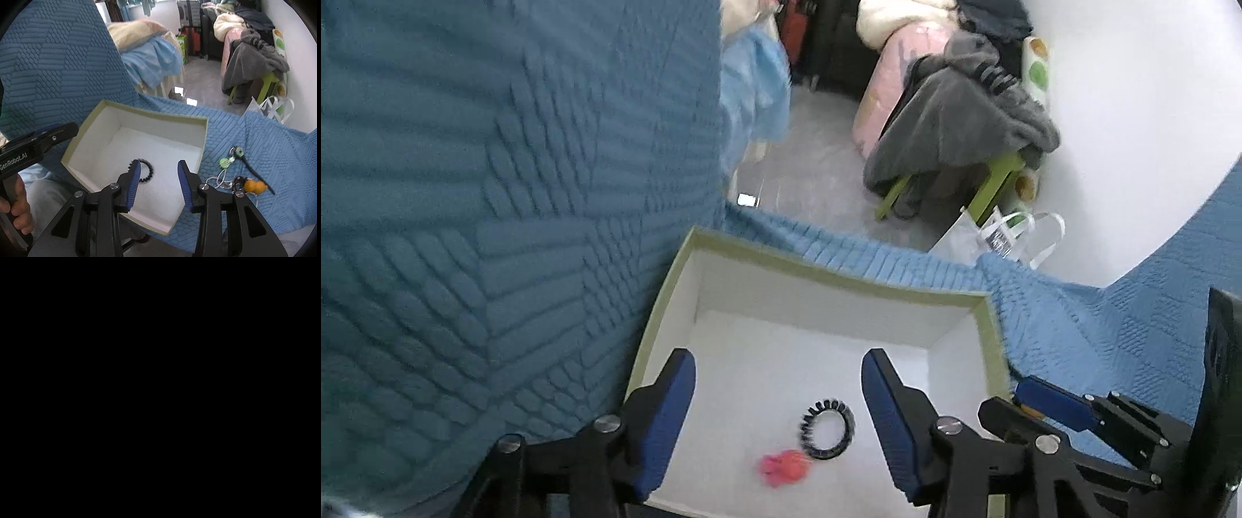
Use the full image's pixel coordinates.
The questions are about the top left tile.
[request] Is the separation between the green clip seen at x=224, y=161 and the camera under 21 in? (yes/no)
[reply] yes
[request] camera to the orange charm seen at x=253, y=186 distance pls
[inches]
[reply] 6.5 in
[request] From where this photo was taken, how far away is pixel x=168, y=174? [inches]
[reply] 9.9 in
[request] Between the orange charm seen at x=253, y=186 and the green clip seen at x=224, y=161, how far is it? [inches]
[reply] 3.5 in
[request] Quick one: depth of pixel x=160, y=76? [inches]
[reply] 21.1 in
[request] Distance of pixel x=150, y=145 from camera < 8.9 in? (yes/no)
[reply] no
